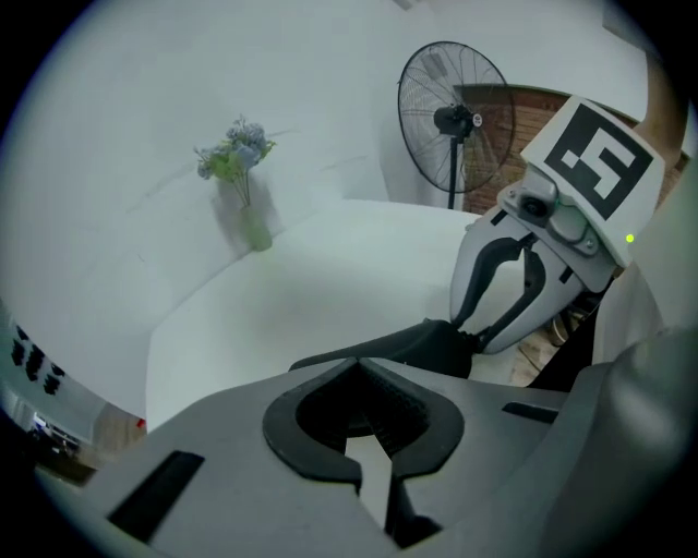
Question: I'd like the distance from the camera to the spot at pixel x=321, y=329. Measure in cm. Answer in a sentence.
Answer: The photo places the spot at pixel x=321, y=329 at a depth of 21.0 cm.

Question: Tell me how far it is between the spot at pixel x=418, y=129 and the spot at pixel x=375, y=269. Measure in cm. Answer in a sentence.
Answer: The distance separating the spot at pixel x=418, y=129 and the spot at pixel x=375, y=269 is roughly 73.2 cm.

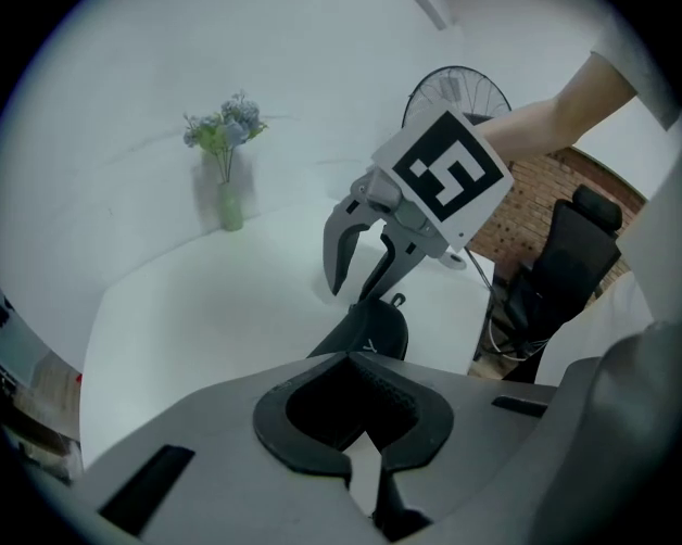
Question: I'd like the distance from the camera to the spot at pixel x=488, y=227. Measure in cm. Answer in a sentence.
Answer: The photo places the spot at pixel x=488, y=227 at a depth of 116.3 cm.

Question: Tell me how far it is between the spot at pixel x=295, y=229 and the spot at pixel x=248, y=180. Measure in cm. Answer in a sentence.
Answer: The distance separating the spot at pixel x=295, y=229 and the spot at pixel x=248, y=180 is roughly 22.0 cm.

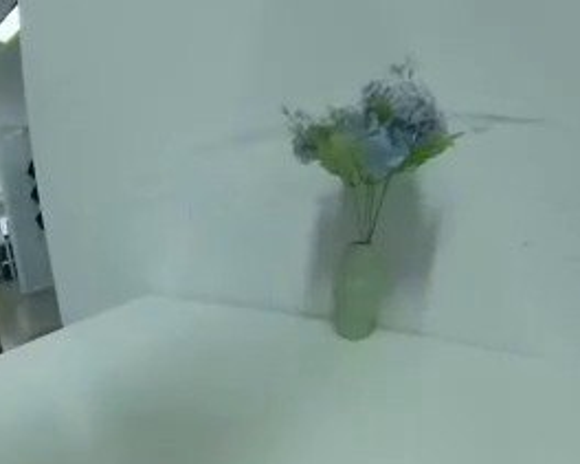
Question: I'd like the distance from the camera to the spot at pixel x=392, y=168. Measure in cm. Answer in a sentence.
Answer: The photo places the spot at pixel x=392, y=168 at a depth of 35.2 cm.

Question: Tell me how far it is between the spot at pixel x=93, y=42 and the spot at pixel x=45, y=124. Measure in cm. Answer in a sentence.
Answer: The distance separating the spot at pixel x=93, y=42 and the spot at pixel x=45, y=124 is roughly 27.5 cm.

